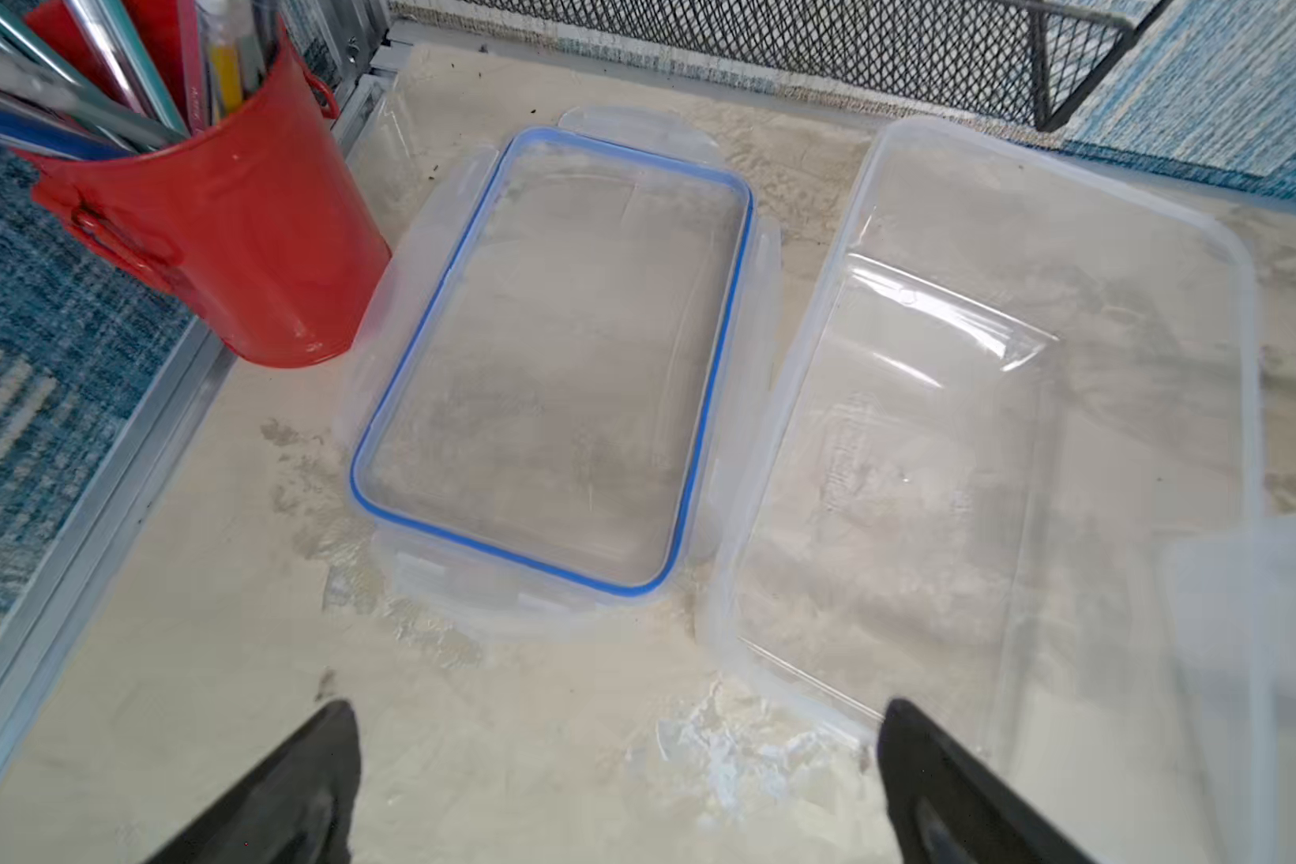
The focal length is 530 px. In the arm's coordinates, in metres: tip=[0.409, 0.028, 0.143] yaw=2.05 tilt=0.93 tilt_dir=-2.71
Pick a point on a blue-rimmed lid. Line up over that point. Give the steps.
Blue-rimmed lid: pixel (560, 354)
Where the gripper would land: (605, 711)
Offset right in the image ≈ -0.024 m
Offset up in the image ≈ 0.151 m
Image right, in the arm's axes = (cos(yaw), sin(yaw)) = (cos(2.05), sin(2.05)) = (-0.461, 0.887)
Image up, in the arm's axes = (-sin(yaw), cos(yaw)) = (-0.887, -0.461)
Move = offset right * image right + offset up * image up = -0.024 * (-0.461, 0.887) + 0.151 * (-0.887, -0.461) = (-0.123, -0.091) m
Target = tip + move = (0.409, 0.028) + (-0.123, -0.091) = (0.286, -0.063) m
Distance to move = sqrt((-0.123)^2 + (-0.091)^2) = 0.153 m
Lined up already (within 0.02 m)? 0.153 >= 0.02, so no
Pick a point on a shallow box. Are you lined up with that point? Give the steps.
Shallow box: pixel (997, 454)
Where the gripper would land: (605, 711)
Offset right in the image ≈ 0.189 m
Offset up in the image ≈ 0.101 m
Image right, in the arm's axes = (cos(yaw), sin(yaw)) = (cos(2.05), sin(2.05)) = (-0.461, 0.887)
Image up, in the arm's axes = (-sin(yaw), cos(yaw)) = (-0.887, -0.461)
Move = offset right * image right + offset up * image up = 0.189 * (-0.461, 0.887) + 0.101 * (-0.887, -0.461) = (-0.177, 0.121) m
Target = tip + move = (0.409, 0.028) + (-0.177, 0.121) = (0.232, 0.149) m
Distance to move = sqrt((-0.177)^2 + 0.121^2) = 0.214 m
Lined up (within 0.02 m)? 0.214 >= 0.02, so no
